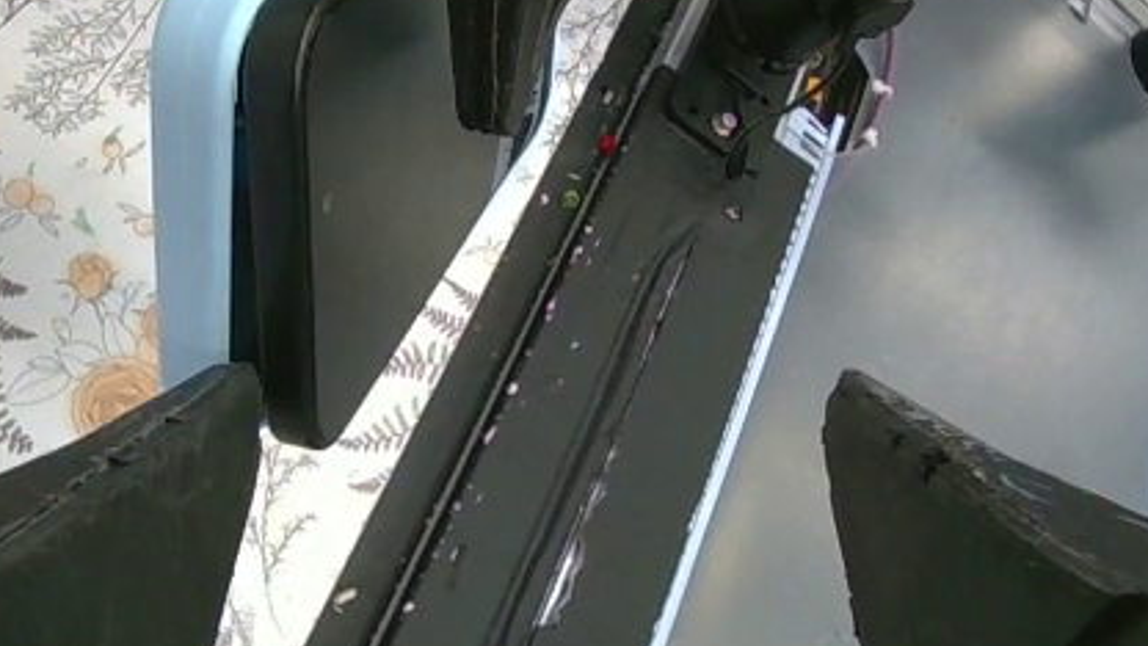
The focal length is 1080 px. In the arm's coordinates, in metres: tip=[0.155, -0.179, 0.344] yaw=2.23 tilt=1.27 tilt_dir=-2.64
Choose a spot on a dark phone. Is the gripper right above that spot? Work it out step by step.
Dark phone: at (362, 178)
Spot straight below the gripper: (149, 569)
Error right in the picture ≈ -0.024 m, after correcting for the viewing angle (in raw pixels, the point is right of the landing spot)
Error up in the picture ≈ 0.031 m
Picture right, in the arm's axes = (cos(yaw), sin(yaw)) = (cos(2.23), sin(2.23)) = (-0.612, 0.790)
Picture up, in the arm's axes = (-sin(yaw), cos(yaw)) = (-0.790, -0.612)
Move = error right × picture right + error up × picture up = -0.024 × (-0.612, 0.790) + 0.031 × (-0.790, -0.612) = (-0.010, -0.038) m
New position = tip + move = (0.155, -0.179) + (-0.010, -0.038) = (0.145, -0.217) m
Length of the move = √((-0.010)² + (-0.038)²) = 0.039 m
Lined up (within 0.02 m)? 0.039 ≥ 0.02, so no
